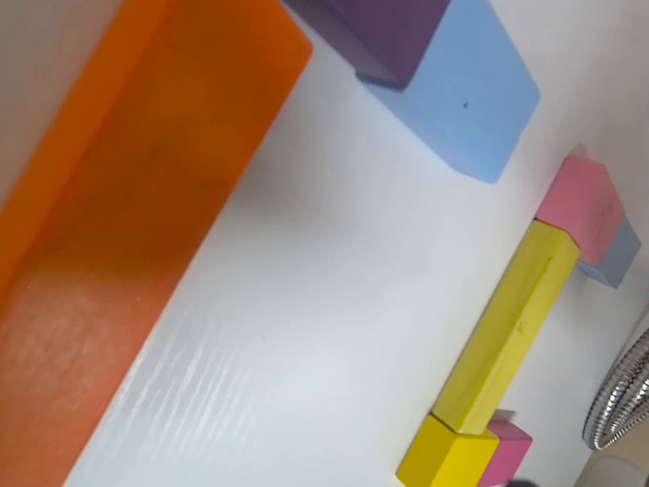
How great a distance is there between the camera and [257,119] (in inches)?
3.43

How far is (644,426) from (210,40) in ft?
2.337

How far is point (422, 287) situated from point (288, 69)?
0.364 feet

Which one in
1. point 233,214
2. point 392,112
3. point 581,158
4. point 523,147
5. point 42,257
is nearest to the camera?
point 42,257

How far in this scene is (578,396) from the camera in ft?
1.424

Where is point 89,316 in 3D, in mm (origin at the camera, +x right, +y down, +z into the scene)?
(-38, 11, 78)

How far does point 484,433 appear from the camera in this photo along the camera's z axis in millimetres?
260

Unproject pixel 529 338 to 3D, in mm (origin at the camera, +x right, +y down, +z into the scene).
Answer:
(86, 38, 241)

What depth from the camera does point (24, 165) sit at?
0.242ft

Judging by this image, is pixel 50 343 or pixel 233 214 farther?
pixel 233 214

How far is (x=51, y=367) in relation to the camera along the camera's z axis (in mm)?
77

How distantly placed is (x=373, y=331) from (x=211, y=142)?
0.104 metres

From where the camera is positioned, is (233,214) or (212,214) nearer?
(212,214)

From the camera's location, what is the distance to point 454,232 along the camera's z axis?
18.4cm

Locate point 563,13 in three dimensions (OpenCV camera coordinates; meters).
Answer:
(0.076, -0.070, 0.176)

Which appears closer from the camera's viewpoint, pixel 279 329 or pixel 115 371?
pixel 115 371

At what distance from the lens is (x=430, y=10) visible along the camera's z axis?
0.106 meters

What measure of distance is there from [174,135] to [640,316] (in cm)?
49.6

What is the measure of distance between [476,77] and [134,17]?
0.085 meters

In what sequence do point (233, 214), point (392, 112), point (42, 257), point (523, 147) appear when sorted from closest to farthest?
point (42, 257), point (233, 214), point (392, 112), point (523, 147)

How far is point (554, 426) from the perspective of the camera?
41.4cm

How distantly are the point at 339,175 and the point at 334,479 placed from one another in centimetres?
11.5

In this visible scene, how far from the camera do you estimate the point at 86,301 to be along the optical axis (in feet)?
0.252
